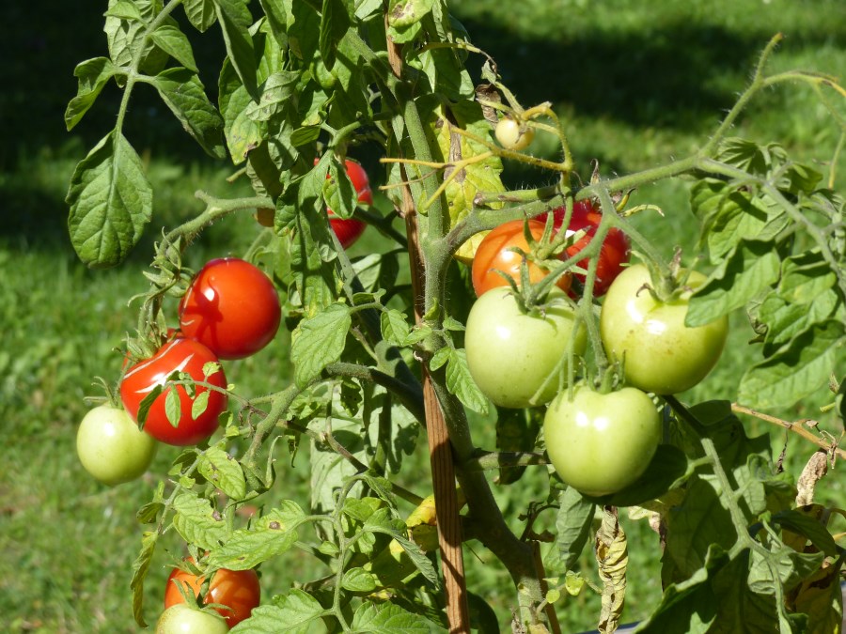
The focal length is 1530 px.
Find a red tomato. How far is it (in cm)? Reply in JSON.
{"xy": [159, 375], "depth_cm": 90.1}
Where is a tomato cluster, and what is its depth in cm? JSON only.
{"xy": [555, 333], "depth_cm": 69.1}
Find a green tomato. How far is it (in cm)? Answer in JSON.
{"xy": [658, 335], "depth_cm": 66.7}
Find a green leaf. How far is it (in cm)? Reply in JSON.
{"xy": [108, 203], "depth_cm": 78.8}
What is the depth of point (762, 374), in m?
0.649
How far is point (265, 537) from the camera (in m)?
0.804
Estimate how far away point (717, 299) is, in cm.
64.4
